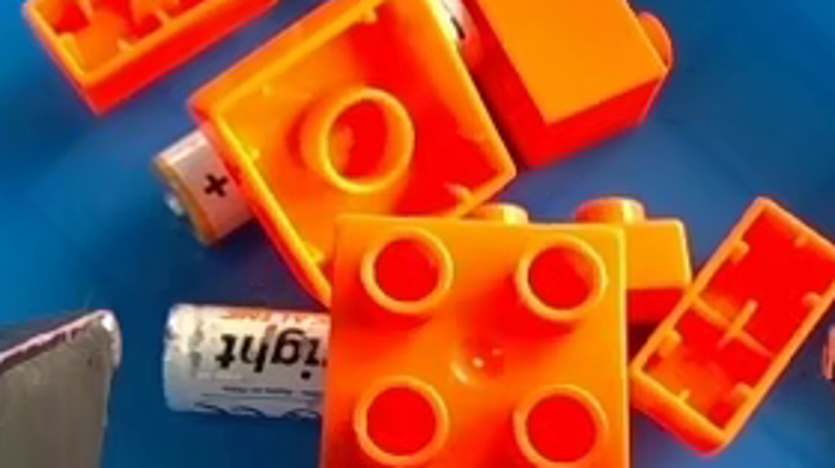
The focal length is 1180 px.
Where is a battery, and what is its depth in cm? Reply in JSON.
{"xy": [234, 359], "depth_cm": 15.3}
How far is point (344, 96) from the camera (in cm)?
15.2
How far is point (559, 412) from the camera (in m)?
0.122
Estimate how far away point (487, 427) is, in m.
0.123
